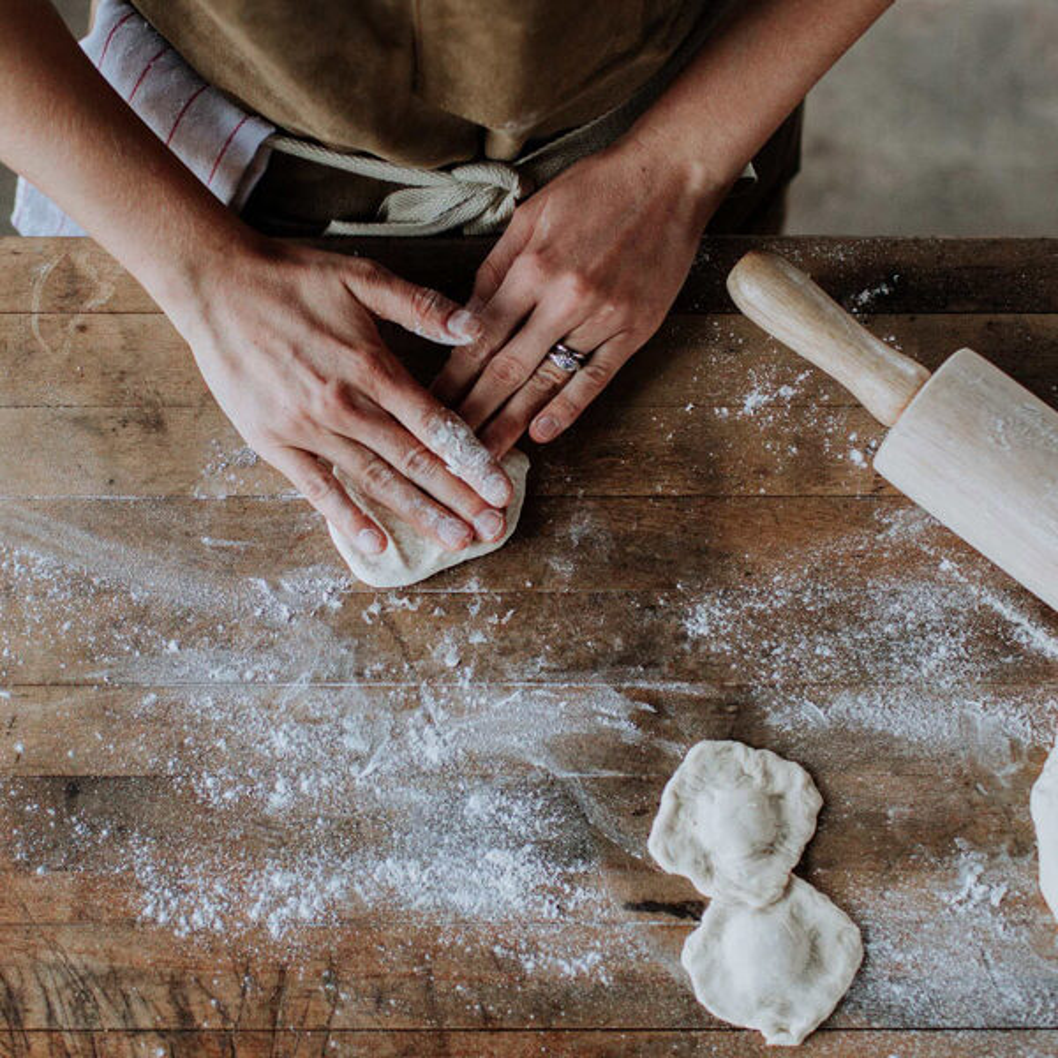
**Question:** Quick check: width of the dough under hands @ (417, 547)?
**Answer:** 8.8 cm wide.

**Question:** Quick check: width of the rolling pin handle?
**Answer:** 2.7 cm wide.

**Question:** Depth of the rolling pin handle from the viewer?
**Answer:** It's roughly 64.7 cm from the lens.

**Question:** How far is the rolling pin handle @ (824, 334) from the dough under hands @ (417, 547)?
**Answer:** Just about 21.0 cm.

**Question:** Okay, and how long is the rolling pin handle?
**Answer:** 9.8 cm, roughly.

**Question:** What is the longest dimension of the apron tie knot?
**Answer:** Best guess, 9.5 cm.

